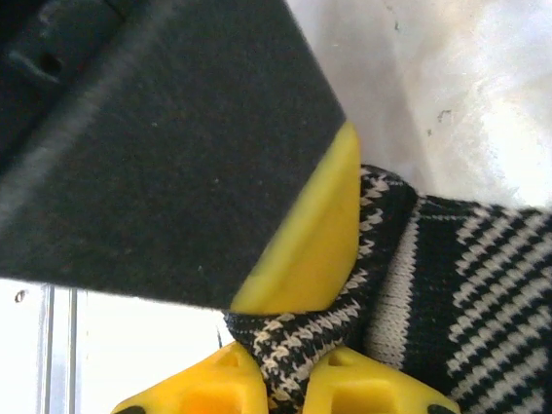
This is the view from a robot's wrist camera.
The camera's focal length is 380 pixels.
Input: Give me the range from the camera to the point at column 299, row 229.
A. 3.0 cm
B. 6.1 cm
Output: B. 6.1 cm
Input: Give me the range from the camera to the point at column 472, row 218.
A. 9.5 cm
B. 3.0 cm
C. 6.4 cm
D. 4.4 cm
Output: A. 9.5 cm
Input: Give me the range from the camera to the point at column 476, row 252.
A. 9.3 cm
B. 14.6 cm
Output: A. 9.3 cm
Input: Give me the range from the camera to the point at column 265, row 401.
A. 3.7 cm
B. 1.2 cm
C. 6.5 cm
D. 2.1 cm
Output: C. 6.5 cm
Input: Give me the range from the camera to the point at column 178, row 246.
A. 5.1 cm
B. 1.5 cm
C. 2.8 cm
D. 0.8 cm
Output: A. 5.1 cm
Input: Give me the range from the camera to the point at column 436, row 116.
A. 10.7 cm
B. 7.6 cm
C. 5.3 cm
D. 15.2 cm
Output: A. 10.7 cm
